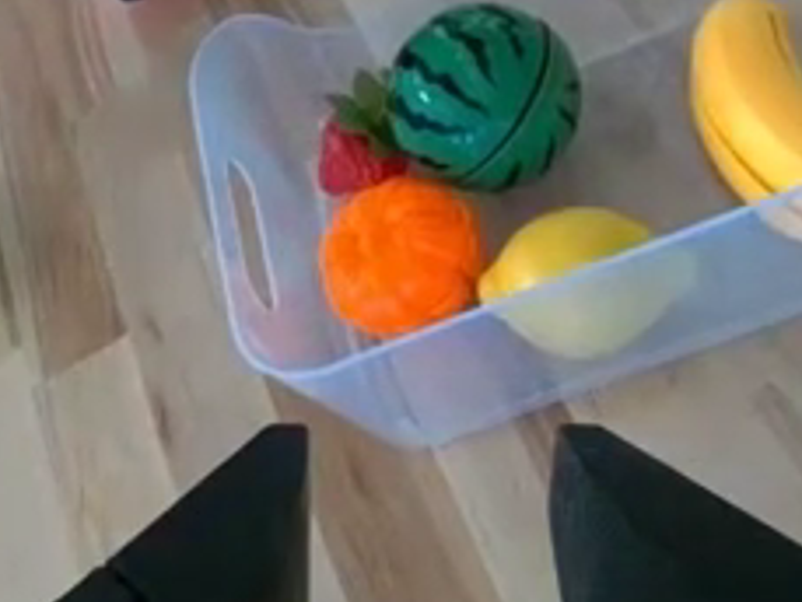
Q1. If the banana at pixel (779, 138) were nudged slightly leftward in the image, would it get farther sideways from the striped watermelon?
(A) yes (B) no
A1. (B)

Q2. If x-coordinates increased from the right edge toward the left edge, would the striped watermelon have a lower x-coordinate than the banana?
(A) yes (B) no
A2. (B)

